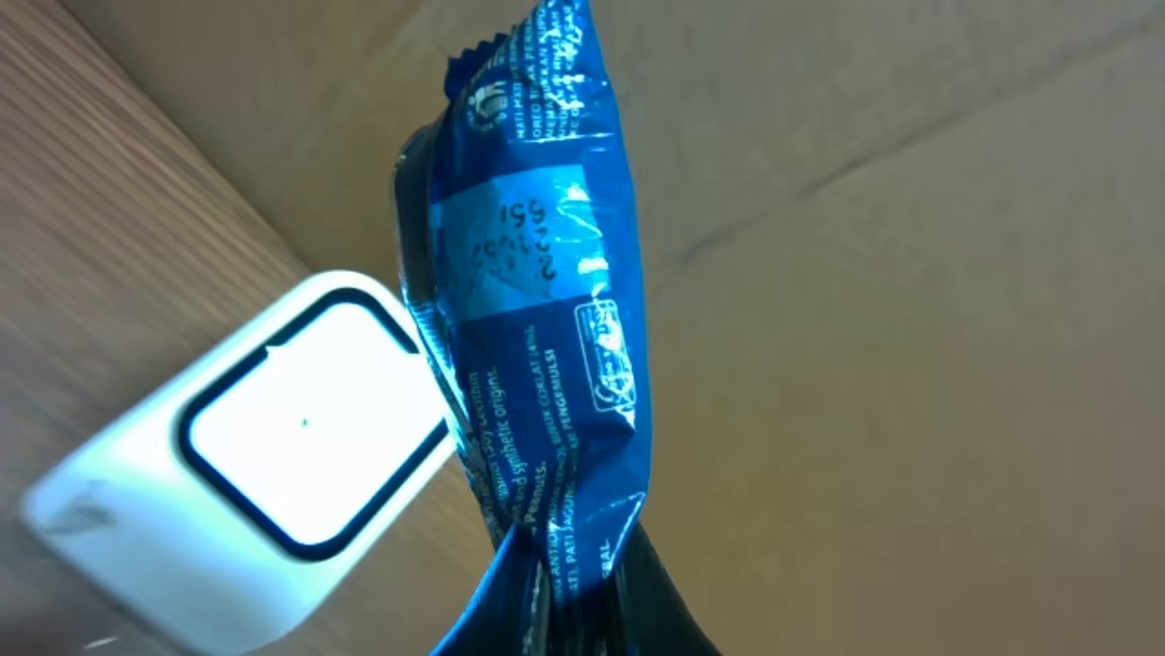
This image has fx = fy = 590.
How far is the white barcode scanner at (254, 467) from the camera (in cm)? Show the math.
Real span ~ 8.8 cm
Endpoints: (183, 372), (339, 580)
Span in the image = sqrt((339 - 183)**2 + (580 - 372)**2) = 260 px
Depth = focal length * real span / span in the image = 590 * 8.8 / 260 = 20.0 cm
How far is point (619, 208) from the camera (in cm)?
8.4
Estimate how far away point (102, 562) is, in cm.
20.2
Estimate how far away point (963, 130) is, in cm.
19.6
